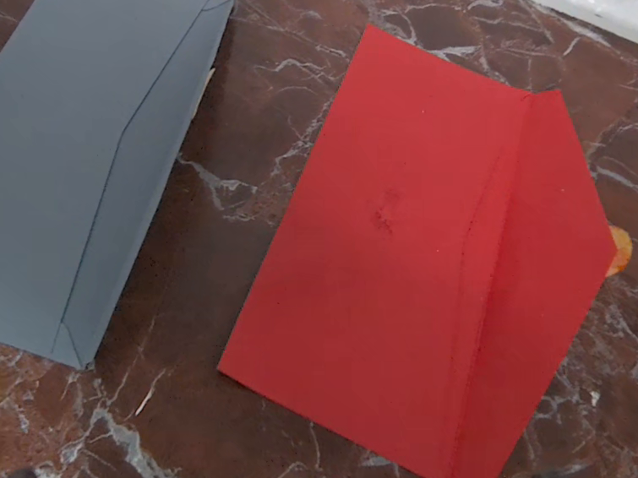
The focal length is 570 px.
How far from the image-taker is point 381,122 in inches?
12.90

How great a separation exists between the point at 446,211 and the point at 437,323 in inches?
2.32

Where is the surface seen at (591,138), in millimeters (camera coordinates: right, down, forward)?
(166, -59, 357)

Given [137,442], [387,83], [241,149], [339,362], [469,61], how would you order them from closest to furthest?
1. [137,442]
2. [339,362]
3. [241,149]
4. [387,83]
5. [469,61]

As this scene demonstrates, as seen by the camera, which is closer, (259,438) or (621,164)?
(259,438)

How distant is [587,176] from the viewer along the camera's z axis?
0.30 meters

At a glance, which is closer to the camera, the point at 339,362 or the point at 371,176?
the point at 339,362

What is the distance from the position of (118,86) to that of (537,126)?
0.798 feet

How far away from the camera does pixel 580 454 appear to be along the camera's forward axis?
0.924 feet

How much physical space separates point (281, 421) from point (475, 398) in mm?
90

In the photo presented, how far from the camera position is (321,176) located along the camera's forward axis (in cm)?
30.7

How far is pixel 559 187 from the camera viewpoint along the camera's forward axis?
309 mm

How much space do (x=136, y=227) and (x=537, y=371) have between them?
0.19 m

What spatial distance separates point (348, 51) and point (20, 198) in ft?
0.67

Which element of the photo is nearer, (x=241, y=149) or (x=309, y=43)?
(x=241, y=149)

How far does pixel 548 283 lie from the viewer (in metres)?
0.28

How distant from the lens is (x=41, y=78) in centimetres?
29.6

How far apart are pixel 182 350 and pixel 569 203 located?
0.20 metres

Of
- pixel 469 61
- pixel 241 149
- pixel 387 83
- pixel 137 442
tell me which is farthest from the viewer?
pixel 469 61

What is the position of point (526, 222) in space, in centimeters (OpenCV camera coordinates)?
(10.8, -0.9, 31.0)

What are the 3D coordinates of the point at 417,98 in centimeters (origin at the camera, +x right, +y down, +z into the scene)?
(5.8, -8.0, 34.0)

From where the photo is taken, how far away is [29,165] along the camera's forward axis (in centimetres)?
27.6

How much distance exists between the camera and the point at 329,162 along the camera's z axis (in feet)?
1.02
